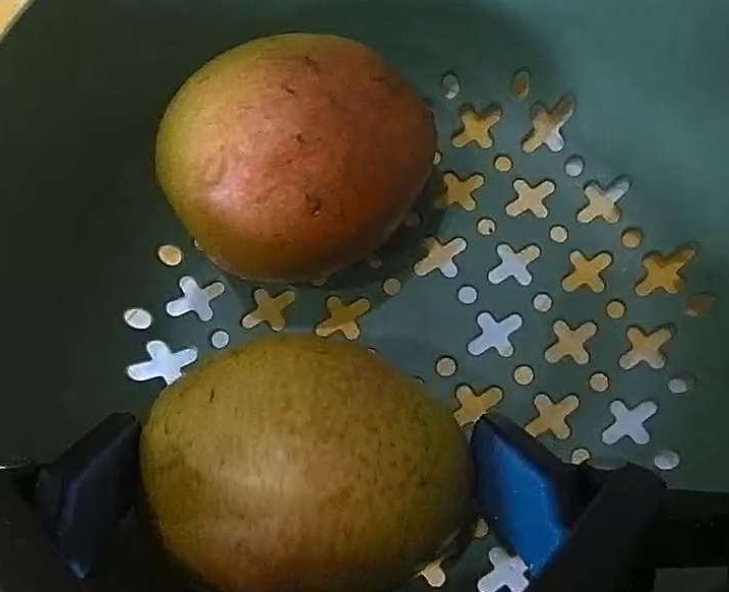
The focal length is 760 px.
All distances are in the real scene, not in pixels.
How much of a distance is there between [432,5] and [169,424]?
133 millimetres

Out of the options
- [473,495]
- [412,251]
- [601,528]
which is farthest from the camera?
[412,251]

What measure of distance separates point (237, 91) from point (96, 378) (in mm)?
74

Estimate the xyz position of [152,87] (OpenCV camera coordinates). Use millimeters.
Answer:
(-54, -53, 183)

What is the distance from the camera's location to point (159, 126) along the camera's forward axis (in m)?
0.173

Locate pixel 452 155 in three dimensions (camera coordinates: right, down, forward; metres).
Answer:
(0.026, -0.040, 0.216)

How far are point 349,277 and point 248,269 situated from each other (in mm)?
41

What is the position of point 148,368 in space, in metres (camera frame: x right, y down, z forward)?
(-0.056, 0.019, 0.193)

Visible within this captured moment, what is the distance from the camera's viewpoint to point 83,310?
172 millimetres

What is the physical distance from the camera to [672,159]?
187 mm

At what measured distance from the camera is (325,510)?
0.121 metres

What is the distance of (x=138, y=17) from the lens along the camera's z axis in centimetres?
17.0

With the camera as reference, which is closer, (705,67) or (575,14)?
(705,67)

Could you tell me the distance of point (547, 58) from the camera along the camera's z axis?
20.0cm

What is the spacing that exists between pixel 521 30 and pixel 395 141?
0.205ft

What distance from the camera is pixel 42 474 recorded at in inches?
4.06

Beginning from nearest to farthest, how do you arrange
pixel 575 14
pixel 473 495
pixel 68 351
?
pixel 473 495, pixel 68 351, pixel 575 14

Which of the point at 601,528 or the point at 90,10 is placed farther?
the point at 90,10

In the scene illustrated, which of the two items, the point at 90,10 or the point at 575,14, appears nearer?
the point at 90,10

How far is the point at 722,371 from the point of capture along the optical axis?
0.577ft

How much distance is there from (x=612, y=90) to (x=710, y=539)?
13.5 cm

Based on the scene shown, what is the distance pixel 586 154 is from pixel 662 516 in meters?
0.136

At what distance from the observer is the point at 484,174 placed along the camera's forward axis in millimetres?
213
